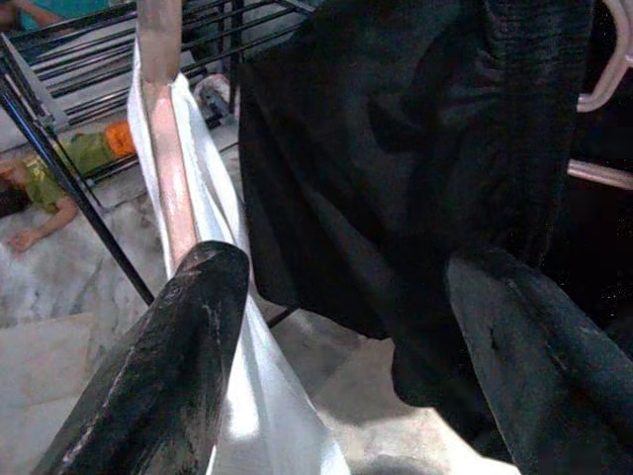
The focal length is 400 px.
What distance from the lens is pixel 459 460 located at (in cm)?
63.9

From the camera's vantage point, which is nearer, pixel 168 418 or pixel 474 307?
pixel 168 418

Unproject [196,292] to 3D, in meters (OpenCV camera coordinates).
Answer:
(-0.022, 0.010, 0.072)

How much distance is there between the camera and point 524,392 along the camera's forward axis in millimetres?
70

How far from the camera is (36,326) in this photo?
793mm

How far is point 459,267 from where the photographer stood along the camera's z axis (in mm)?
93

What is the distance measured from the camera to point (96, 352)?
0.781m

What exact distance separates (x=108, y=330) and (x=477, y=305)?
94.5cm

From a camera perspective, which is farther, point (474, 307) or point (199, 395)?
point (474, 307)

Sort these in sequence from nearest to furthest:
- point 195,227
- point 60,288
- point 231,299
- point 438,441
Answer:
1. point 231,299
2. point 195,227
3. point 438,441
4. point 60,288

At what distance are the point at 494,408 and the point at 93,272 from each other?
1052 millimetres

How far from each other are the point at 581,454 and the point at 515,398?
1.5 cm

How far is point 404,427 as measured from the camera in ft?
2.192

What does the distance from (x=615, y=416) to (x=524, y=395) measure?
17 millimetres

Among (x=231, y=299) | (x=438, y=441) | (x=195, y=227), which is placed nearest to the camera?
(x=231, y=299)

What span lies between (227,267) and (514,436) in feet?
0.214

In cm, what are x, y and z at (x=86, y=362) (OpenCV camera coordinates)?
(-45.1, 24.3, 76.9)

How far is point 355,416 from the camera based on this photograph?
677mm

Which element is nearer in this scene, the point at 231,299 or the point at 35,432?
the point at 231,299

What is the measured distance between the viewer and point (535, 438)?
6.8cm

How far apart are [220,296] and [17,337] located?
0.925 metres

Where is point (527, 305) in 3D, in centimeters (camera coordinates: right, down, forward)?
(3.6, 1.2, 6.9)

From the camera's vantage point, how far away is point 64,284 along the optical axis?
3.080 feet
